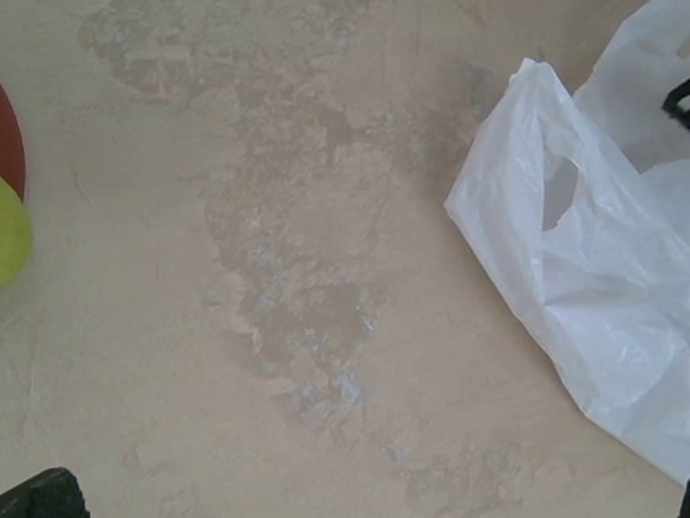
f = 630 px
The surface at (226, 321) and the surface at (347, 217) are 0.11 metres apart.
With the surface at (444, 359) set to zero depth, the surface at (360, 45) sits at 0.07 metres.
As far as I can tell, the surface at (347, 217) is 0.41 metres from the camera.
